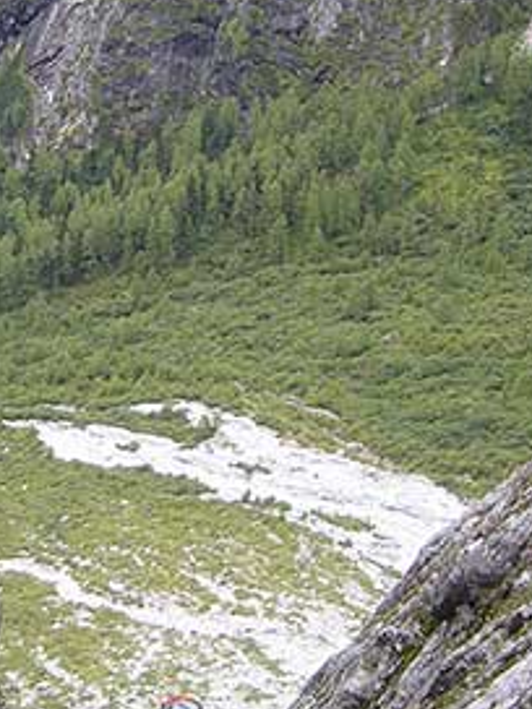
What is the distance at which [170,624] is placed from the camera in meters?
34.2

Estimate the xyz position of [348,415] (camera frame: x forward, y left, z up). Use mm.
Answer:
(65351, -4006, -2943)

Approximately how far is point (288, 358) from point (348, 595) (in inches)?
1575

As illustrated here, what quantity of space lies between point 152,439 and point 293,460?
7306 millimetres

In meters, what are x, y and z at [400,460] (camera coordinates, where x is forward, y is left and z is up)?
(58.12, -5.81, -4.52)

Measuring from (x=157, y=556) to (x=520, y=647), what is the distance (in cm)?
3061

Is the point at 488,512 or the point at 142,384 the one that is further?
the point at 142,384

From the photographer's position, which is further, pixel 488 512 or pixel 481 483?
pixel 481 483

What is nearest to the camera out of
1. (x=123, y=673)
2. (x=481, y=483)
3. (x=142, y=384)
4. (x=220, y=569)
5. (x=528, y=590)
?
(x=528, y=590)

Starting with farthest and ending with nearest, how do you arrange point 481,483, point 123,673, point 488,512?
point 481,483
point 123,673
point 488,512

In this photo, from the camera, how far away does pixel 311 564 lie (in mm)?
40433

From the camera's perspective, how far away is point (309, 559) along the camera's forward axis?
4106 centimetres

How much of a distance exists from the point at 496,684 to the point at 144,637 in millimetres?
24118

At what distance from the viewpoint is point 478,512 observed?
16.7 m

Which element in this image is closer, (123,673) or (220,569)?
(123,673)

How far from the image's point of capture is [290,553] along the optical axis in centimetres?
4171

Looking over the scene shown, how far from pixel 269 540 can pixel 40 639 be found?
11223 mm

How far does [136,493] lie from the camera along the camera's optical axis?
1980 inches

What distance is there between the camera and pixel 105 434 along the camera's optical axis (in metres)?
62.4

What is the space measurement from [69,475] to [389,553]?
635 inches

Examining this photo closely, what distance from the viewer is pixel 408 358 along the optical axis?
74107 mm

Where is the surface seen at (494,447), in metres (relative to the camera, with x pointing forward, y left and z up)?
(57.71, -9.81, -3.93)

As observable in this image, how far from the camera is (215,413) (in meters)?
65.4
